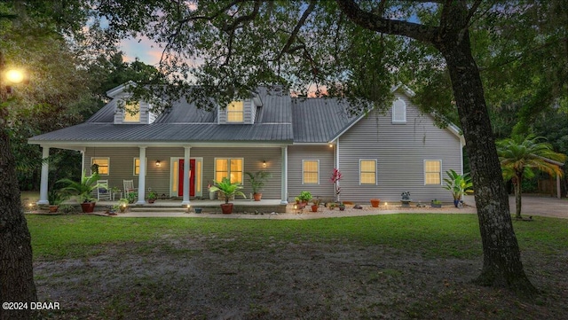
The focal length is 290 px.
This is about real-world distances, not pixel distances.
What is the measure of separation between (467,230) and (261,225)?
227 inches

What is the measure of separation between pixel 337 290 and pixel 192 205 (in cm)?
902

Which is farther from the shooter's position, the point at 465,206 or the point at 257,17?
the point at 465,206

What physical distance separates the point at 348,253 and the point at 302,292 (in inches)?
84.5

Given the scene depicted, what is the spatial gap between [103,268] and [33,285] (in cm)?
215

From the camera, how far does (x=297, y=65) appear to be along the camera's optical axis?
23.6 feet

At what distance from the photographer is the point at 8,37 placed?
473 cm

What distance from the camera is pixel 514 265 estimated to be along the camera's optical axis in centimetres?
367

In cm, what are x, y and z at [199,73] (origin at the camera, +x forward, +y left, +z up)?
(661, 196, 201)

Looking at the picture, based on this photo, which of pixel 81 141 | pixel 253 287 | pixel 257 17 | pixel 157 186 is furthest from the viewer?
pixel 157 186

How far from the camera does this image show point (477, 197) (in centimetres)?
381

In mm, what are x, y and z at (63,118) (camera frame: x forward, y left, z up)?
(17844, 13757, 2602)

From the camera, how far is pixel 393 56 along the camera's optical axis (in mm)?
6691

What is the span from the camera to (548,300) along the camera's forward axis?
11.3 feet

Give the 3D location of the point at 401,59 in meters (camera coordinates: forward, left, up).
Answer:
(6.63, -2.73, 2.32)

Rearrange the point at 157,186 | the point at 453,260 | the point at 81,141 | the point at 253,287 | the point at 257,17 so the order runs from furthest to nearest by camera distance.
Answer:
the point at 157,186
the point at 81,141
the point at 257,17
the point at 453,260
the point at 253,287

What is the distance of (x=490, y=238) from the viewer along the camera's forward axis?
3.76 meters

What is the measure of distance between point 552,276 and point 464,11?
4.08 meters

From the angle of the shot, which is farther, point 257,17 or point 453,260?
point 257,17

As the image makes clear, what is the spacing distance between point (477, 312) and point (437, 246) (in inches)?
123

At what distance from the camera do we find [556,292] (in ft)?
12.0

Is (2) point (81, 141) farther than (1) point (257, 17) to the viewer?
Yes

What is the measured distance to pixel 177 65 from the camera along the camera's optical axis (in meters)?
6.36
